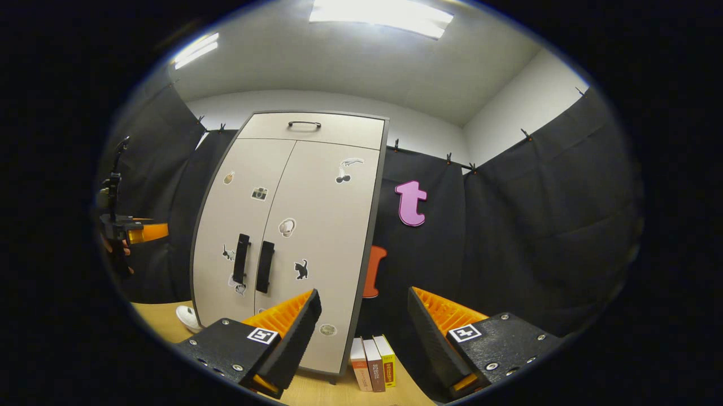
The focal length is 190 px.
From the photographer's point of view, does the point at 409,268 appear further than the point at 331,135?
Yes

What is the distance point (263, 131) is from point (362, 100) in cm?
205.5

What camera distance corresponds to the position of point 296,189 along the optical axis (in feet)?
1.53

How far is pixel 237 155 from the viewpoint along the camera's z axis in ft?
1.62

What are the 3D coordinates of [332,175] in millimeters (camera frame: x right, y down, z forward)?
(-82, -100, 488)

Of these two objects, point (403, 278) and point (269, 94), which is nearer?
point (403, 278)

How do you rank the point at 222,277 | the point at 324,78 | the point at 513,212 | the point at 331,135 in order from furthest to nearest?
the point at 324,78, the point at 513,212, the point at 331,135, the point at 222,277

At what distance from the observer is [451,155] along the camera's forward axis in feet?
3.91

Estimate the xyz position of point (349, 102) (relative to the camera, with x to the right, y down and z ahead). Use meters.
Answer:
(-0.176, -1.566, 2.009)

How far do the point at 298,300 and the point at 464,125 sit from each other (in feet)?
9.73

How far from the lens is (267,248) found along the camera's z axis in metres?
0.38

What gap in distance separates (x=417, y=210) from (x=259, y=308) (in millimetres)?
944

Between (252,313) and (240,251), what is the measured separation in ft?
0.67

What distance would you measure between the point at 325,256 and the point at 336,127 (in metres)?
0.47

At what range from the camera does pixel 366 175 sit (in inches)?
19.38

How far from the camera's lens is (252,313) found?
0.34 m

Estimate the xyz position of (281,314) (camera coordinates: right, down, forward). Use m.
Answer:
(-0.055, 0.083, 0.092)

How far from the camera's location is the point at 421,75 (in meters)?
1.57

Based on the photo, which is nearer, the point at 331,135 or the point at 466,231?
the point at 331,135

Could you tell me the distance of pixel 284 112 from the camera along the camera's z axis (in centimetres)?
59.1

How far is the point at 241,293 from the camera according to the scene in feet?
1.14

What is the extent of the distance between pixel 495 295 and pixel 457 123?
105.44 inches

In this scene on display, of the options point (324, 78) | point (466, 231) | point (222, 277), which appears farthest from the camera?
point (324, 78)
